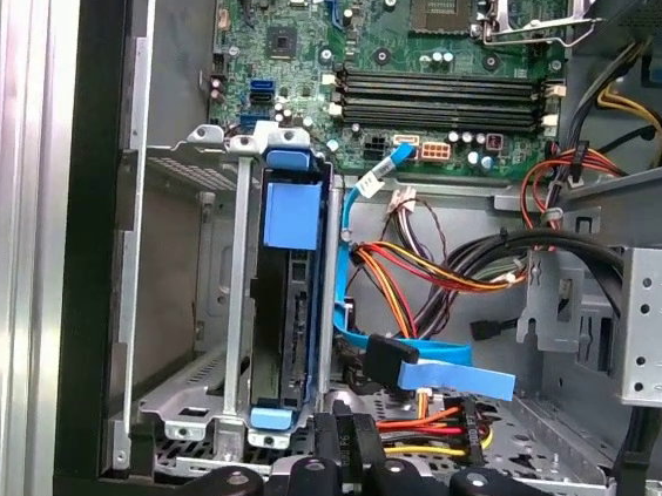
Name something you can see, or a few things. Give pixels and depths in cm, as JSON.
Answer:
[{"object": "disk", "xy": [289, 310], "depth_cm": 19.6}]

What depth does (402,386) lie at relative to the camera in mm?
135

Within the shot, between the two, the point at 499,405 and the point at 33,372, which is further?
the point at 33,372

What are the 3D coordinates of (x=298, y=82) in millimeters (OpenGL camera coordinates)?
(-24, 119, -336)

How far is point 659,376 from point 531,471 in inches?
2.72

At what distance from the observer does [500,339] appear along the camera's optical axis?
0.345m

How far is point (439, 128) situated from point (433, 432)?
0.736 feet

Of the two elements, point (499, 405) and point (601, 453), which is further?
point (499, 405)

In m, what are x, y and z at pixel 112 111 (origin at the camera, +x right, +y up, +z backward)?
(-0.085, 0.053, -0.177)

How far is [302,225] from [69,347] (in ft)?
0.339

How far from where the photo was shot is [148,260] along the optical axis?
0.249 meters

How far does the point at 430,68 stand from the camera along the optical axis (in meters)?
0.334

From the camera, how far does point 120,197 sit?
0.181 metres

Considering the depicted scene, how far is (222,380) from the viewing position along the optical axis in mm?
249

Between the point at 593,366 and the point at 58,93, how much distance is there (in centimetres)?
45.4

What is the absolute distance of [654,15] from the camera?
0.287 m

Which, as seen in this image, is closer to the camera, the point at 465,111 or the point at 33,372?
the point at 465,111

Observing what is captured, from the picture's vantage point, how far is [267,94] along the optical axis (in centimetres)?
32.8
